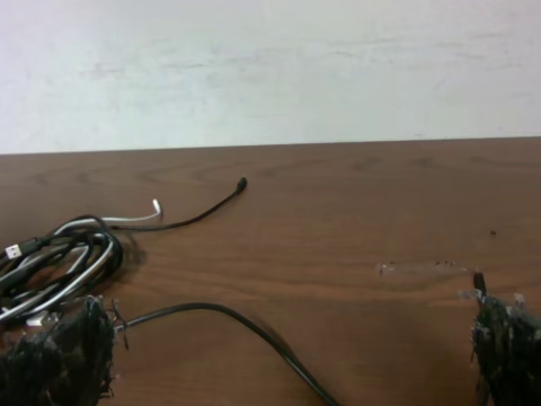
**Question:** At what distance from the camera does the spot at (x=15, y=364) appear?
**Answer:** roughly 0.064 m

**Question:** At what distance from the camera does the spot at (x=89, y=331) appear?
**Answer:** roughly 0.085 m

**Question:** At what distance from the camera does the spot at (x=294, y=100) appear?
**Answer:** roughly 0.557 m

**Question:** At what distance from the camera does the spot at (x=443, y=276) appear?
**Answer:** roughly 0.325 m

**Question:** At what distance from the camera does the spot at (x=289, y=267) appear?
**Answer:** roughly 0.359 m

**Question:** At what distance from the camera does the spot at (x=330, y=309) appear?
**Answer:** roughly 0.309 m

